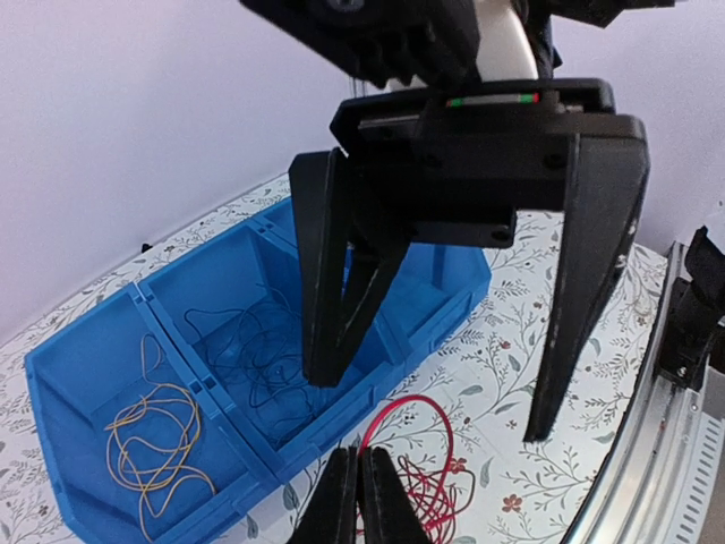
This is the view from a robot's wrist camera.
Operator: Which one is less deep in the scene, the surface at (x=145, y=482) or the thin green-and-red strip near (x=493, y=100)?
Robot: The thin green-and-red strip near (x=493, y=100).
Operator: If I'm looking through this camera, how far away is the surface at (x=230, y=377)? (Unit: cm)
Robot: 39.5 cm.
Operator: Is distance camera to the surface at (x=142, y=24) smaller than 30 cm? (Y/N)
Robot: N.
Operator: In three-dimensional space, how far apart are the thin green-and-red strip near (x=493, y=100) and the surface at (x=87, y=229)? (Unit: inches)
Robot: 25.7 in.
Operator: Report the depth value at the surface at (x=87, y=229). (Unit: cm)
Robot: 53.4 cm.
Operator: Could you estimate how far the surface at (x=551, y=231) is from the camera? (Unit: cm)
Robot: 56.1 cm.
